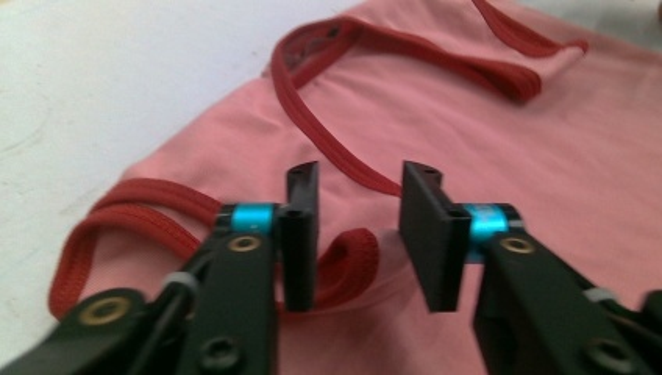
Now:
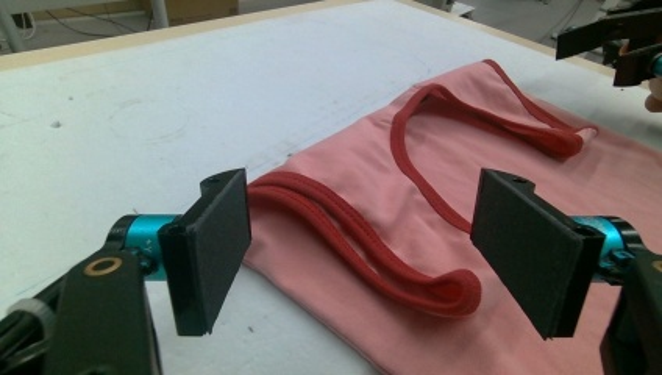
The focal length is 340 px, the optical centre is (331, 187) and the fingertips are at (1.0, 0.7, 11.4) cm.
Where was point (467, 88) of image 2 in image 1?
[411, 6]
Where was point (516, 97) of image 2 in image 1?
[477, 13]
